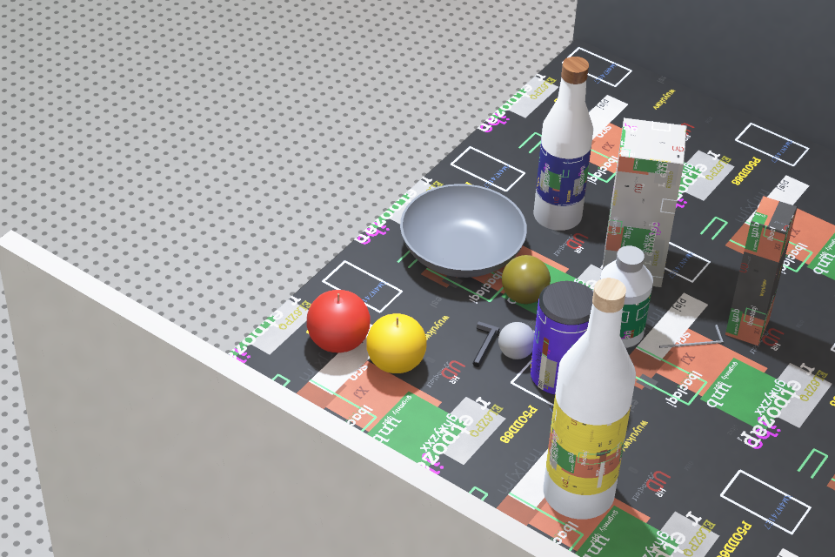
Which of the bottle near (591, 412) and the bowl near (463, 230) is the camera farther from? The bowl
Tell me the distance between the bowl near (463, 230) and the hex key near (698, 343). 0.32 m
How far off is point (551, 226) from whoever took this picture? 2.14 m
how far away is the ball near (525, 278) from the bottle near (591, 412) 0.33 m
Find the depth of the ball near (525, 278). 2.01 m
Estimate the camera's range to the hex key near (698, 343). 2.01 m
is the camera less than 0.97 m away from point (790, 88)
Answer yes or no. No
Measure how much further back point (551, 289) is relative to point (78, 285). 0.38 m
